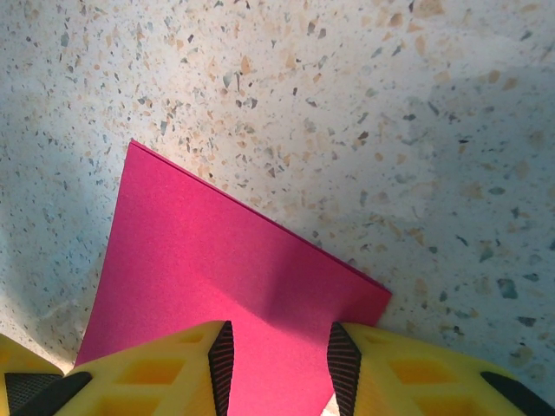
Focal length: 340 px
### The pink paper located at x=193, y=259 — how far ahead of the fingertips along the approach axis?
24 mm in the pointing direction.

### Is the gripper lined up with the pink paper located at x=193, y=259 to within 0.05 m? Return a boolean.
true

